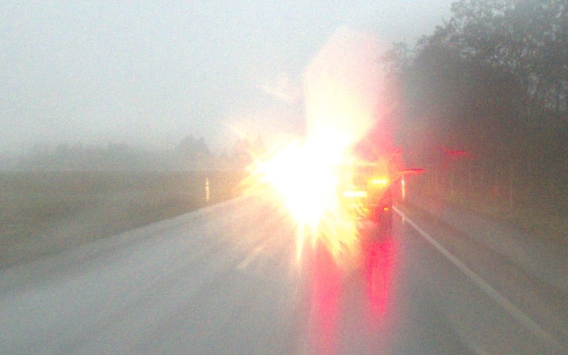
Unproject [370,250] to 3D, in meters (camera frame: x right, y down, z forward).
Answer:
(1.90, 1.53, 21.70)

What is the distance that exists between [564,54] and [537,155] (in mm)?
4207

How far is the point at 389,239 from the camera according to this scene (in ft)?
71.0

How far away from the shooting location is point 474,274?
1443 centimetres

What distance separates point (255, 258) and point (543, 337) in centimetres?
800

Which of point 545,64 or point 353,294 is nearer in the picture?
point 353,294

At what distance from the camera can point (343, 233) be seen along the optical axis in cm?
2175

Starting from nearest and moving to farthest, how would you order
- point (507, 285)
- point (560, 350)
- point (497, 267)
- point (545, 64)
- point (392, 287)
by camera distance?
point (560, 350)
point (507, 285)
point (497, 267)
point (392, 287)
point (545, 64)

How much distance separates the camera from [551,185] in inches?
1371

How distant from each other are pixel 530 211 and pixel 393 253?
430 inches

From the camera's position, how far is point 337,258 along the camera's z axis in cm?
2160

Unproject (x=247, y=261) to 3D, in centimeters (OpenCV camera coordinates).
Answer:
(-57, 127, 1582)

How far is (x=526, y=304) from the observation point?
1194 cm

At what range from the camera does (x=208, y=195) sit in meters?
44.0

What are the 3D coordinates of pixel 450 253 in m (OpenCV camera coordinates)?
(2.95, 1.29, 17.43)

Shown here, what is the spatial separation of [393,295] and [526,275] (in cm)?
666

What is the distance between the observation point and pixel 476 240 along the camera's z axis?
70.7ft

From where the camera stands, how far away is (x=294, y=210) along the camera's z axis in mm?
21698

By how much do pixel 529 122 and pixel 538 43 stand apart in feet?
14.2

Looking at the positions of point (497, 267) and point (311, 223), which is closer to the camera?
point (497, 267)

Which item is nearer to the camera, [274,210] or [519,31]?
[274,210]

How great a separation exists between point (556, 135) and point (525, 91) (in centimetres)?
287

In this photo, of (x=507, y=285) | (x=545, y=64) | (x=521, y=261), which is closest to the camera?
(x=507, y=285)
